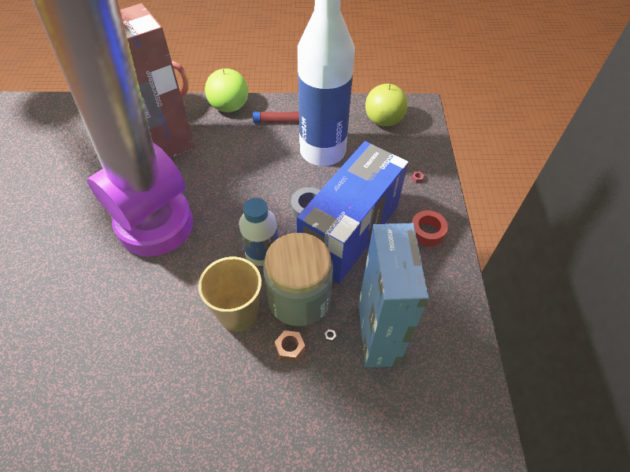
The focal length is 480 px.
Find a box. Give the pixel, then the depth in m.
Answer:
(391,294), 0.429 m

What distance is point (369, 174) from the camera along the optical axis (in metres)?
0.62

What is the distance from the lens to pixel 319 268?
0.54m

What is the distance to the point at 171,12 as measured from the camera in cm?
220.5

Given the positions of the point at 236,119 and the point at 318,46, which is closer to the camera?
the point at 318,46

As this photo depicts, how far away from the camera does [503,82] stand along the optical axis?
1.94 meters

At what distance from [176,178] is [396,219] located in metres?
0.32

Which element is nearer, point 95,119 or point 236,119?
point 95,119

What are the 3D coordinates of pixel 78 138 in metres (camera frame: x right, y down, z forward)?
(-0.394, -0.162, 0.791)

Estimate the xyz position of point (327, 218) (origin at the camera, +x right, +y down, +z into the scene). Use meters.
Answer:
(0.015, -0.022, 0.579)

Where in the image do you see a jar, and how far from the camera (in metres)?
[298, 278], 0.528 metres

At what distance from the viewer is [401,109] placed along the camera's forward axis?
30.41 inches

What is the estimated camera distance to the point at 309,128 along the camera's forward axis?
27.80 inches

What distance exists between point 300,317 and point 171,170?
0.24 meters

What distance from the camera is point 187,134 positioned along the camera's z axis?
29.59 inches

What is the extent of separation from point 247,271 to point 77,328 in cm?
23.2

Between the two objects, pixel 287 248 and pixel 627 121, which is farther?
pixel 627 121

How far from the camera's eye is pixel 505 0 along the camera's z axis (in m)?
2.29

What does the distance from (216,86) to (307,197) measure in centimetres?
24.9
